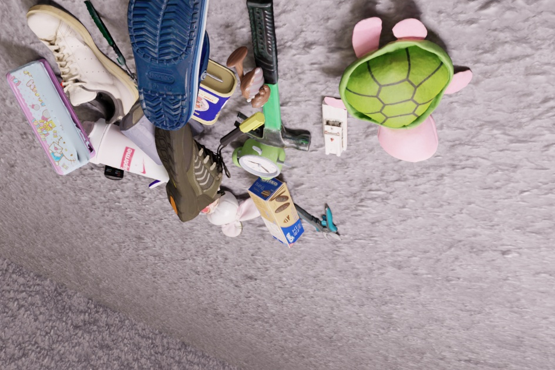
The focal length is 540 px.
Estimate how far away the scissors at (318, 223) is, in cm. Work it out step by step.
Opposite edges: (296, 203), (340, 239)
Actual size parallel to the image plane: about 12.3 cm
Size in pixels = sqrt((340 - 296)^2 + (239 - 203)^2) = 57 px
Depth = focal length * actual size / size in pixels = 540 * 12.3 / 57 = 116.5 cm
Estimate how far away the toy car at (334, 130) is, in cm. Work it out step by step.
Opposite edges: (334, 98), (337, 156)
Actual size parallel to the image plane: about 9.3 cm
Size in pixels = sqrt((337 - 334)^2 + (156 - 98)^2) = 58 px
Depth = focal length * actual size / size in pixels = 540 * 9.3 / 58 = 86.6 cm
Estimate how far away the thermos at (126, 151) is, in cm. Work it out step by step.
Opposite edges: (88, 136), (168, 176)
Actual size parallel to the image plane: about 18.6 cm
Size in pixels = sqrt((168 - 88)^2 + (176 - 136)^2) = 89 px
Depth = focal length * actual size / size in pixels = 540 * 18.6 / 89 = 112.9 cm
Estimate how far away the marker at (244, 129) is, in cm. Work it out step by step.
Opposite edges: (219, 142), (264, 115)
Actual size parallel to the image plane: about 8.8 cm
Size in pixels = sqrt((264 - 219)^2 + (142 - 115)^2) = 52 px
Depth = focal length * actual size / size in pixels = 540 * 8.8 / 52 = 91.4 cm
